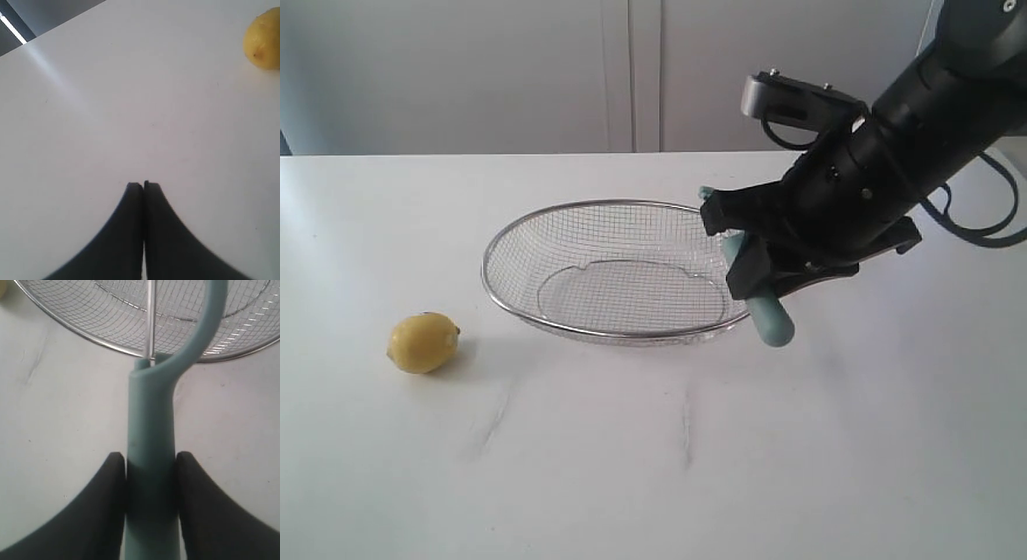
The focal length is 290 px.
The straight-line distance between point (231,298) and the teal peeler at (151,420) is 0.20 metres.
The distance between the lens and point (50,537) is 0.07 metres.
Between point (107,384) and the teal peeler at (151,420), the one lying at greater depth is point (107,384).
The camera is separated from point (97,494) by 0.09 metres.
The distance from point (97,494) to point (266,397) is 0.22 metres.
